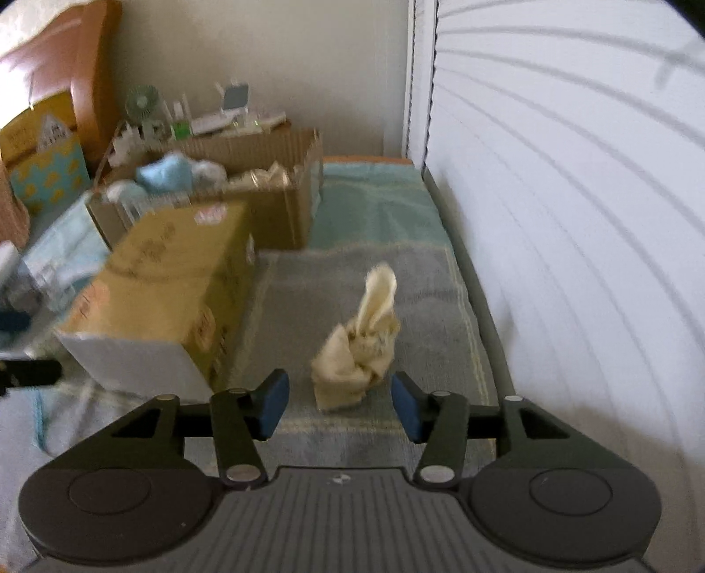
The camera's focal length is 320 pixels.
### closest to cam between the crumpled cream cloth pouch @ (359,352) and the spot at (489,318)?
crumpled cream cloth pouch @ (359,352)

### What depth would a depth sensor at the camera report for the spot at (228,41) in centimetres? Leave out the unit.
66.9

### Depth estimate for the spot at (405,367), please. Measure in centimetres. Leave out the unit.
18.8

### Compared with the spot at (410,83), is the spot at (176,413) farther from the camera?
no

### What distance is the spot at (227,193) from the camera at in centimetres? Leave out the unit.
23.0

### The crumpled cream cloth pouch @ (359,352) and the spot at (467,292): distance in centimetres? Leave out the unit.
12.9

